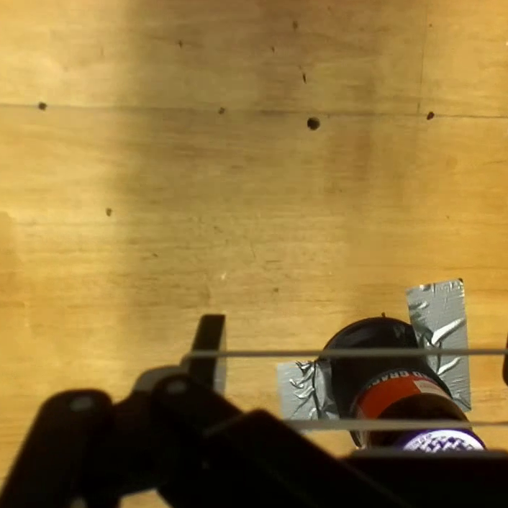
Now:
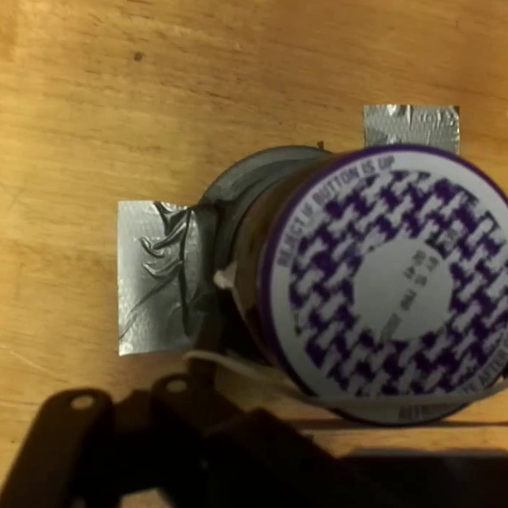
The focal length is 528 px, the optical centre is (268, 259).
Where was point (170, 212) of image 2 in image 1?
[304, 365]
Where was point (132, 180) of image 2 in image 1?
[281, 353]
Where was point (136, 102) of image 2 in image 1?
[278, 313]
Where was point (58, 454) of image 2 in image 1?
on the gripper
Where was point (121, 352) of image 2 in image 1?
hidden
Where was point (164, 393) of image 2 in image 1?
on the gripper
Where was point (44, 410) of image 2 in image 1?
on the gripper
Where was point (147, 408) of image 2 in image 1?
on the gripper
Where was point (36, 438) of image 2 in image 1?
on the gripper
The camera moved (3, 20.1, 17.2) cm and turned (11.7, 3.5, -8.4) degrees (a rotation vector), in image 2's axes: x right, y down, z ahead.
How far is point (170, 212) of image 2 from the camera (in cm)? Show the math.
Same point in image 1: (304, 365)
Lens distortion: small
With the camera's turn undone = (304, 365) rotated by (-11.7, -3.5, 8.4) degrees = (248, 485)
Shift in y = 485 - 212 = 273 px
Pixels from centre = 485 - 259 = 226 px
Depth = (focal length * move down - pixels from centre * move ahead) / shift = (528 * 20.1 - 226 * 17.2) / 273 = (10612.8 - 3887.2) / 273 = 6725.6 / 273 = 24.6 cm
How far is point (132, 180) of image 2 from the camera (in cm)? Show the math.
Same point in image 1: (281, 353)
Lens distortion: small
With the camera's turn undone = (281, 353) rotated by (-11.7, -3.5, 8.4) degrees = (226, 468)
Shift in y = 468 - 180 = 288 px
Pixels from centre = 468 - 259 = 209 px
Depth = (focal length * move down - pixels from centre * move ahead) / shift = (528 * 20.1 - 209 * 17.2) / 288 = (10612.8 - 3594.8) / 288 = 7018 / 288 = 24.4 cm
